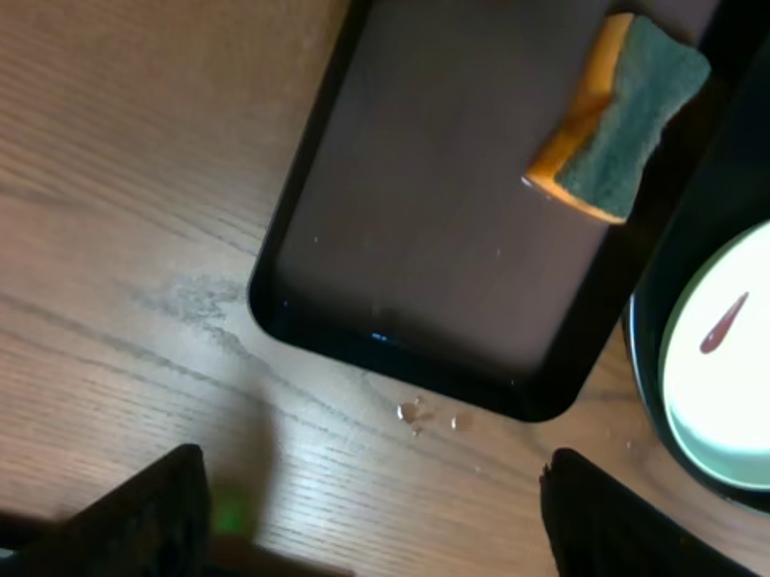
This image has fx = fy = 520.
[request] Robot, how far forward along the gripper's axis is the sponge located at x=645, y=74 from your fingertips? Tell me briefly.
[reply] Around 20.3 centimetres forward.
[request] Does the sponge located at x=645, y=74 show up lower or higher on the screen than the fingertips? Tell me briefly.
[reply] The sponge located at x=645, y=74 is higher in the camera image.
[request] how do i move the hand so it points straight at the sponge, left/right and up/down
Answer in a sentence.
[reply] 13.2 centimetres to the right and 5.6 centimetres up should do it.
